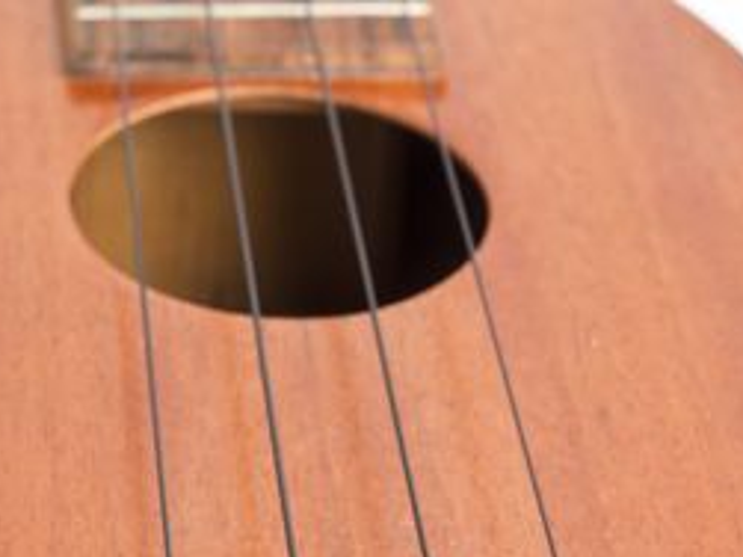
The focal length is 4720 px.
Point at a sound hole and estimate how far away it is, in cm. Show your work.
Location: (279, 208)
Opposite edges: (72, 197), (486, 220)
Apparent span = √((486 - 72)² + (220 - 197)²) = 415 px
Physical span ≈ 5.0 cm
Depth = focal length · physical span / apparent span = 4720 · 5.0 / 415 = 56.9 cm
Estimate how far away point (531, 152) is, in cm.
55.0
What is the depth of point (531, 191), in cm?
54.3
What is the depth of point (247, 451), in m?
0.501
